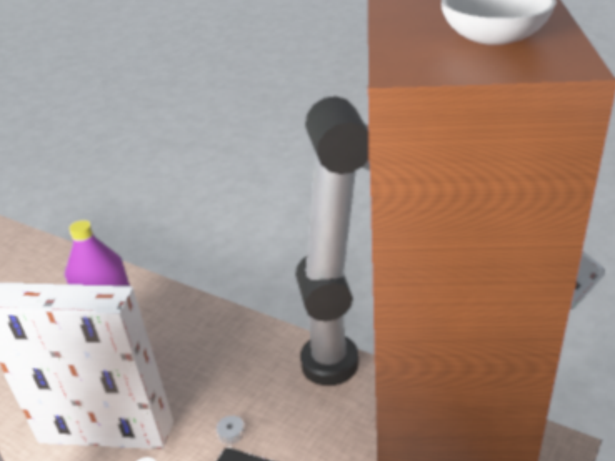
The depth of pixel x=604, y=183 exceeds that of the gear at x=230, y=430 by 161 cm.
Along the camera's viewing axis, the bowl at x=497, y=5 is 56 cm out.
Looking through the camera, the box at x=77, y=363 is about 99 cm away.
Judging by eye, pixel x=332, y=170 is 93 cm from the camera.
Pixel x=384, y=87 appears at a camera distance of 48 cm.
The camera sees pixel x=427, y=280 at a depth of 57 cm.
Of pixel x=357, y=332 and pixel x=240, y=426, the camera is farther from pixel x=357, y=332.
From the lens, pixel x=92, y=411 is about 105 cm away.
